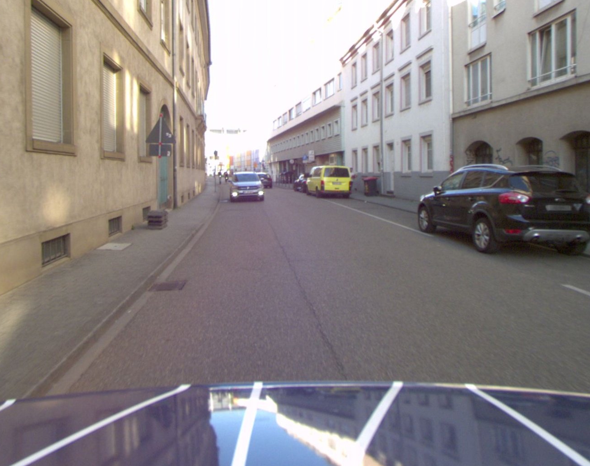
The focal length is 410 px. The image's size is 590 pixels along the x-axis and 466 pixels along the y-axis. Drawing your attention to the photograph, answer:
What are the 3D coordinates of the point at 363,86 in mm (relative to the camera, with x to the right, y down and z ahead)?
(4319, -9551, 26162)

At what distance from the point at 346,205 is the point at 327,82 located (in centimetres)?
1861

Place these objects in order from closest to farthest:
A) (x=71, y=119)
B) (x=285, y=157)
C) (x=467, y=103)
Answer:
(x=71, y=119)
(x=467, y=103)
(x=285, y=157)

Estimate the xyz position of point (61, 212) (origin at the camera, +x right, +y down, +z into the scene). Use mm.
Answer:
(-3829, -345, 6420)

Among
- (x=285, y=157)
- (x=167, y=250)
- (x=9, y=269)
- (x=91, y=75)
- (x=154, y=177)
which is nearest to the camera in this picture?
(x=9, y=269)

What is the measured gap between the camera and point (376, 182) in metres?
23.7

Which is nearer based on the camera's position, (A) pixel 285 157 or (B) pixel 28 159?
(B) pixel 28 159

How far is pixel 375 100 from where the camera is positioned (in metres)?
24.3

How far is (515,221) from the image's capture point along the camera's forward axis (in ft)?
24.7

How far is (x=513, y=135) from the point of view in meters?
12.2

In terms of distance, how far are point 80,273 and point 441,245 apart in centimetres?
733

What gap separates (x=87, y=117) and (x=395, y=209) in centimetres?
1346

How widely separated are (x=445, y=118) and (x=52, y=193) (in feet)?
47.2

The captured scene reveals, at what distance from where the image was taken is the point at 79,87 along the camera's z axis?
683 centimetres

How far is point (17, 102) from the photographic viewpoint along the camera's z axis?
4.95m

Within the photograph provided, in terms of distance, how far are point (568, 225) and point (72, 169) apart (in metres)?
8.48

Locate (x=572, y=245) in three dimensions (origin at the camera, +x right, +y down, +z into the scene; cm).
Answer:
(463, 13, 754)

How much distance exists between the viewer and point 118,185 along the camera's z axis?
9.23 meters

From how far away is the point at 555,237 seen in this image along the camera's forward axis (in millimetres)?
7219

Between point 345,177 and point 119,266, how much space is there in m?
18.0

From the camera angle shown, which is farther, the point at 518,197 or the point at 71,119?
the point at 518,197

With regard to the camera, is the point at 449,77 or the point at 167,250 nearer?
the point at 167,250

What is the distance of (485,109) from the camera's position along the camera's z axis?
43.7ft
